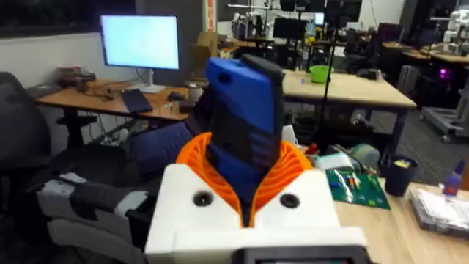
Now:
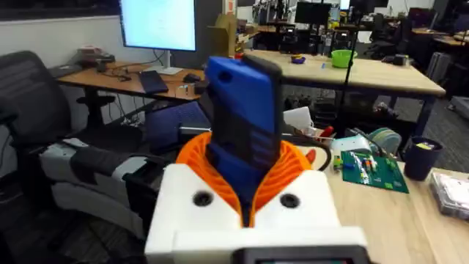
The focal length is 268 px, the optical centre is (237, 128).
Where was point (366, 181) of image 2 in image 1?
[350, 199]
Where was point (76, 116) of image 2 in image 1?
[55, 137]
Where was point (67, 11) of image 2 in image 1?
[45, 30]
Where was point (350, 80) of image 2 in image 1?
[329, 95]
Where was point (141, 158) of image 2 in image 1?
[140, 192]
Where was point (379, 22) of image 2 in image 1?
[352, 36]
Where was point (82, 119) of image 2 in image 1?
[61, 140]
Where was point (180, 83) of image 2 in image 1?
[164, 102]
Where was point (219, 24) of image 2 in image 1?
[201, 42]
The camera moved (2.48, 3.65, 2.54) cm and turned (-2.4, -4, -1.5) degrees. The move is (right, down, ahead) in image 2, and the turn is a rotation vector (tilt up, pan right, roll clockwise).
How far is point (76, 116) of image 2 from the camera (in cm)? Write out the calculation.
Same point in image 1: (55, 137)
Lens distortion: small
Corrected for the turn = (55, 137) rotated by (2.4, 4, 1.5) degrees = (81, 121)
Parallax in x = 81 - 76 = 5 px, too small to triangulate
Depth by eye ≈ 229.0 cm
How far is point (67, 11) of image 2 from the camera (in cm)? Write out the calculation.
Same point in image 1: (45, 30)
Lens distortion: small
Corrected for the turn = (45, 30) rotated by (2.4, 4, 1.5) degrees = (72, 17)
Parallax in y = 17 - 11 = 6 px, too small to triangulate
Depth by eye ≈ 220.6 cm
